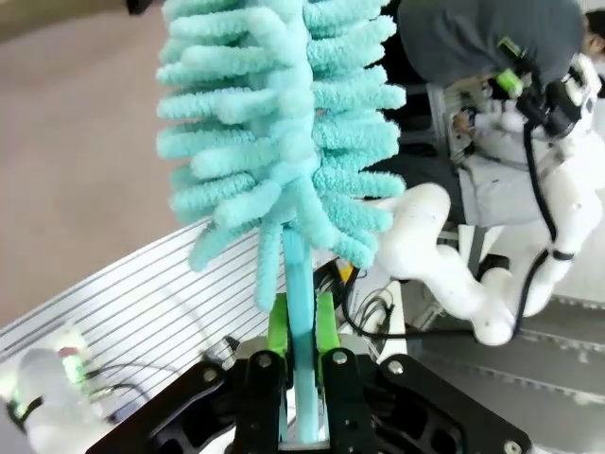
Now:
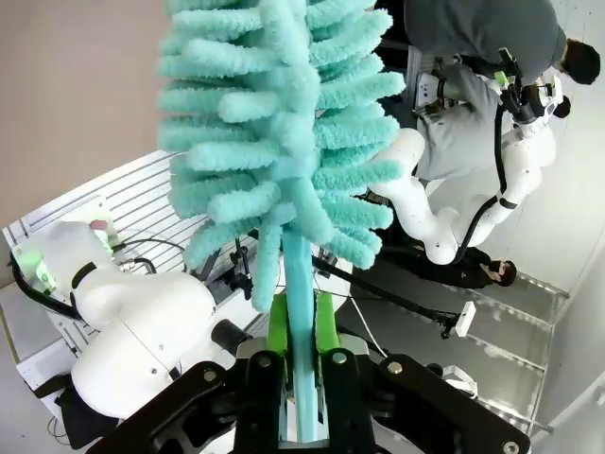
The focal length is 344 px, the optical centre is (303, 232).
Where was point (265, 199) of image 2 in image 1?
moved
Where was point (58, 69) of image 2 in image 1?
out of view
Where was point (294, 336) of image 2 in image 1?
moved
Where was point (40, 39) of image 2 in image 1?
out of view
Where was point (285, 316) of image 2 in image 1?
on the gripper
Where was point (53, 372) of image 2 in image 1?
out of view
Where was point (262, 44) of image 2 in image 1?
moved
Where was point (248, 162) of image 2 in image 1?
moved
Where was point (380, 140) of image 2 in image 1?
moved
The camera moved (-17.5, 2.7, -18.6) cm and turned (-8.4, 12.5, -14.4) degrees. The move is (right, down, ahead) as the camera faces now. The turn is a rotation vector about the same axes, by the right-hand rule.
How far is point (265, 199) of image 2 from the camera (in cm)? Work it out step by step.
Same point in image 1: it moved, so can't triangulate
Estimated depth ≈ 10.3 cm
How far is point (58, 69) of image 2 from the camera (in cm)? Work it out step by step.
Same point in image 1: out of view, so can't triangulate
Estimated depth ≈ 36.4 cm
